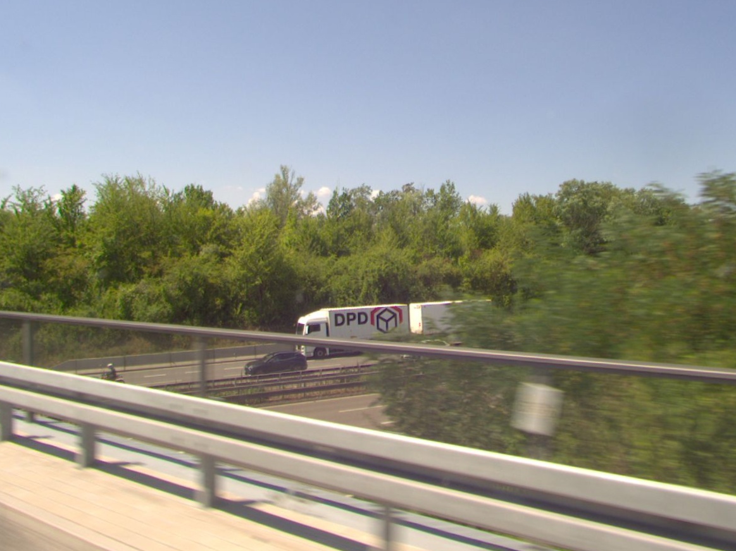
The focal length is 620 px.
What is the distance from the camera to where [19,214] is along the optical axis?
5647 cm

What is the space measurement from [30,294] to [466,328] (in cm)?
5361

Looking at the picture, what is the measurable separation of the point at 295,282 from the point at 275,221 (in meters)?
11.5

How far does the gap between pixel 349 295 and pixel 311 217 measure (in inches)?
701

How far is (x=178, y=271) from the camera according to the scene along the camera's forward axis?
56.9 meters

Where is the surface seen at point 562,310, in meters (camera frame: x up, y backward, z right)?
(-0.46, -8.55, 2.70)

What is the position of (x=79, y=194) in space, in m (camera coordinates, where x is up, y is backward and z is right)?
(7.85, -63.16, -28.99)

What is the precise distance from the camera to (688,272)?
32.1 ft

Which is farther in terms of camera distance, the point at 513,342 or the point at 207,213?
the point at 207,213

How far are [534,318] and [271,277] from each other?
164ft

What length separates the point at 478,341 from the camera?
991cm

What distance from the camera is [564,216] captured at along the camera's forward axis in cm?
7707

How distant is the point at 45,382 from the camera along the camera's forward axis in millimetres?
4692

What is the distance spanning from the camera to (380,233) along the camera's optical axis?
2452 inches

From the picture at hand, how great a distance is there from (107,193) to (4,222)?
10203 mm

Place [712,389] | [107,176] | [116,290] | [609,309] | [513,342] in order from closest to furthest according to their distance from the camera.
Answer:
[712,389] < [609,309] < [513,342] < [116,290] < [107,176]

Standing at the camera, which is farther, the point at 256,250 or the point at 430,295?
the point at 430,295

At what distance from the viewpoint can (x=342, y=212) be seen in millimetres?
79636

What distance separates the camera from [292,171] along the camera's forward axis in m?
75.4

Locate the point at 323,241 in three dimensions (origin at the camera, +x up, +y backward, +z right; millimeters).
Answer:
(3522, -66920, -4837)

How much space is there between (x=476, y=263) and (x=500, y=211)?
10444mm

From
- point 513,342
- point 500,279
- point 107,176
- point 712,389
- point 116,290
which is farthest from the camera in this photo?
point 500,279
